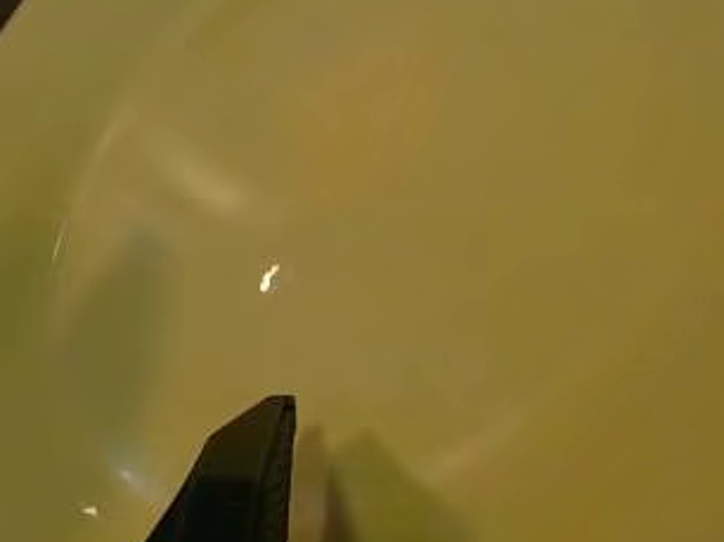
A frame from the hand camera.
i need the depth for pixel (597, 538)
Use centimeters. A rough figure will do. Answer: 9 cm
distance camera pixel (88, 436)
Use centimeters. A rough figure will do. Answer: 15 cm
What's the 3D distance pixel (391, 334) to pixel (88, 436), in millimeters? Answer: 54 mm
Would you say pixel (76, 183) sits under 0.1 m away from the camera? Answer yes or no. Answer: no
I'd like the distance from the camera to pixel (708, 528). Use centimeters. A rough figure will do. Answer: 9 cm
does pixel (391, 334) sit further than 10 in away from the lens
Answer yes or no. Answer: no
